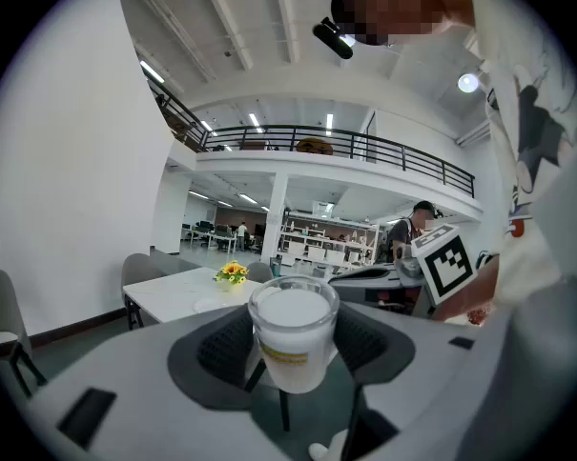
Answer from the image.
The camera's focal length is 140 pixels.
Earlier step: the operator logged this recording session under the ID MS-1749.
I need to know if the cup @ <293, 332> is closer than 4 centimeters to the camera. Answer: No.
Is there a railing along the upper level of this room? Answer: Yes, a dark one
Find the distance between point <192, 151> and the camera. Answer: Approximately 299 centimeters.
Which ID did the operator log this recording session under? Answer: The session was logged under the ID MS-1749.
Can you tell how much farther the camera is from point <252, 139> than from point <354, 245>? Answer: Approximately 57 centimeters.
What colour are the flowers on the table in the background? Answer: Yellow
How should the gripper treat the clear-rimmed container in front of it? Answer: Grip it gently and keep it upright
